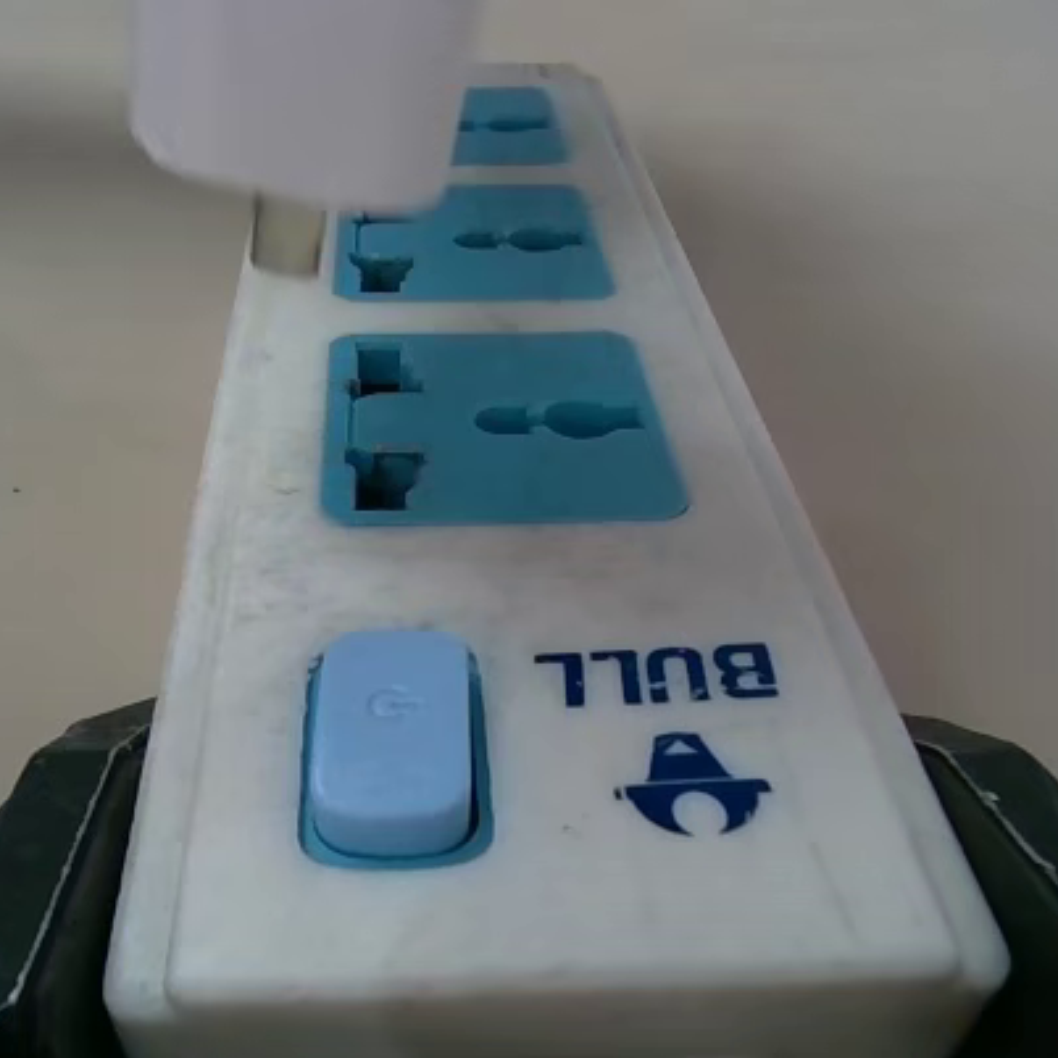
- Which side of the power strip would I tap, left or right as seen in the image, to move it closer to the switch?
- right
- If the robot must push one through a tight opening, which is the safer choice, the power strip or the switch?
- the switch
- Explaining to a person looking back at the camera: is the power strip on their left or right relative to the switch?
- left
- Would recording the width of the switch in place of the width of the power strip underestimate or overestimate the true width of the power strip?
- underestimate
